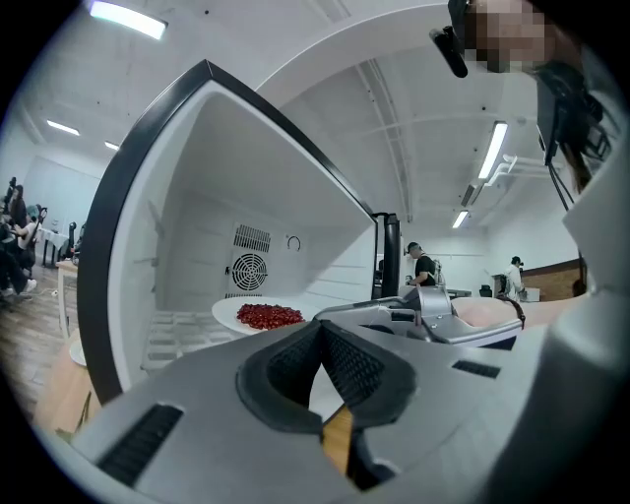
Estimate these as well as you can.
the spot at pixel (219,215) depth from viewpoint: 0.26 m
d_depth(the spot at pixel (346,265), the spot at pixel (446,328)): 0.27 m
the spot at pixel (386,283) depth value: 0.31 m
